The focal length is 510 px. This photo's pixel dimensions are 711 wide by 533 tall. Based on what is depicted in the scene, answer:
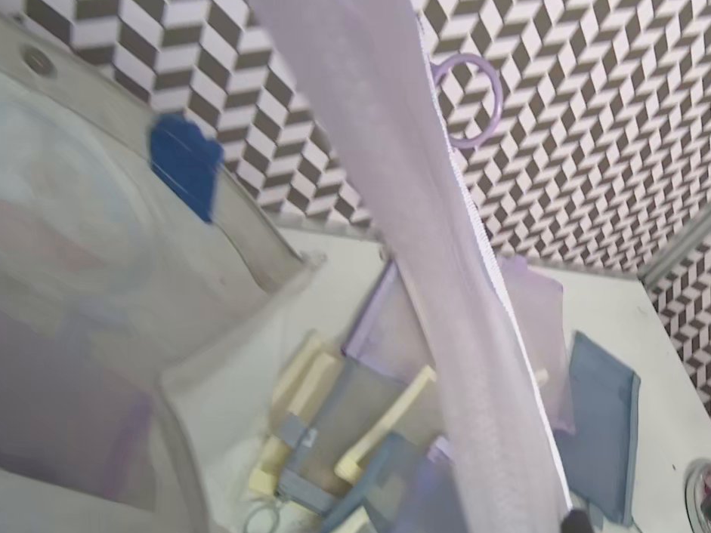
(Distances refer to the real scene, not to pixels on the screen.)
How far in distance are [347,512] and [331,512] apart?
1.3 centimetres

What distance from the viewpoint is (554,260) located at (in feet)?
2.525

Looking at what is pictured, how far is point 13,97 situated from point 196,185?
85mm

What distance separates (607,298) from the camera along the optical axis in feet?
2.495

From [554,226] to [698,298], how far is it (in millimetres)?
282

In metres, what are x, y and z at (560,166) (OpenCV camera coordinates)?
(0.274, -0.126, 0.636)

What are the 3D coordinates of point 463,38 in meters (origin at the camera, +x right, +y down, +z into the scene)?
(0.107, -0.213, 0.488)

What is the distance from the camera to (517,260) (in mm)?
728

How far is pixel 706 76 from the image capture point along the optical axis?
21.50 inches

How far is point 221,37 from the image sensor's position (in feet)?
1.555

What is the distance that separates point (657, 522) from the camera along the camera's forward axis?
535 millimetres

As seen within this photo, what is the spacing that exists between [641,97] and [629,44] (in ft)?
0.279

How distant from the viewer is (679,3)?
468 mm

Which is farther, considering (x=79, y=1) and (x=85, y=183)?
(x=79, y=1)

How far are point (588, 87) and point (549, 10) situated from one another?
0.387 feet

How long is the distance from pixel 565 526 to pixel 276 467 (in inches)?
15.03

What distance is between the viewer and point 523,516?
78 millimetres

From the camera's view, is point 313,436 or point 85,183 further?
point 313,436

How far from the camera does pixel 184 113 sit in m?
0.527

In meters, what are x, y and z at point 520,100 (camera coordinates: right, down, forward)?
(0.189, -0.180, 0.549)
